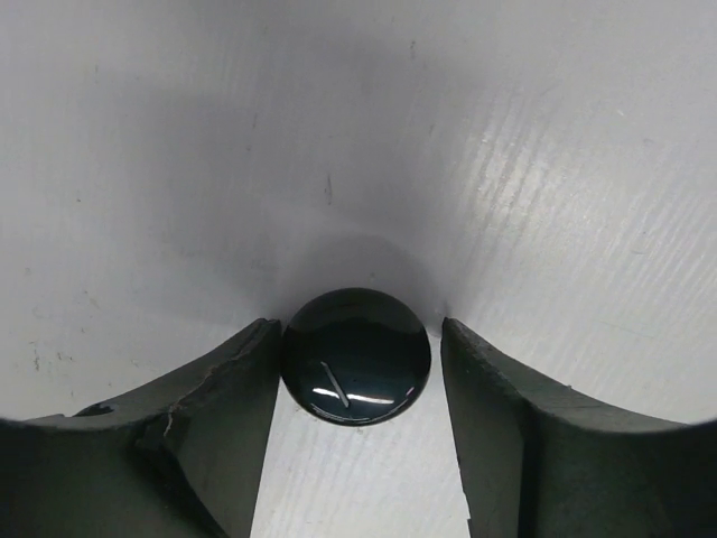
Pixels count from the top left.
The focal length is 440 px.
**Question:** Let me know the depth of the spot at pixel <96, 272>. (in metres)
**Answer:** 0.146 m

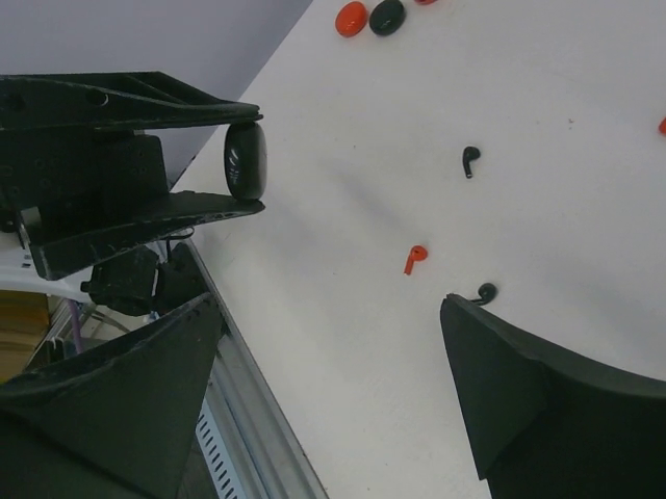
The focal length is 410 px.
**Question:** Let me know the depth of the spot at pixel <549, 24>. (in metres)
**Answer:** 0.405 m

